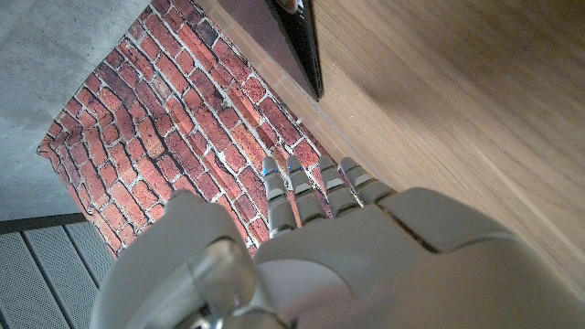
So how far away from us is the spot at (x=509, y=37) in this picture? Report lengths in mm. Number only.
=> 90
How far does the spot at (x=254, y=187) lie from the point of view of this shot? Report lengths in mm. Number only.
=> 711
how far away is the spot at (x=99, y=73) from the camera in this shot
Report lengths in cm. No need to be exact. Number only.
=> 87
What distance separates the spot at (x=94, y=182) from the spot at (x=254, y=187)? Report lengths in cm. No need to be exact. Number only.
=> 64
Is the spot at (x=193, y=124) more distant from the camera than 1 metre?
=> No.
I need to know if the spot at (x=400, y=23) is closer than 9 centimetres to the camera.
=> No.
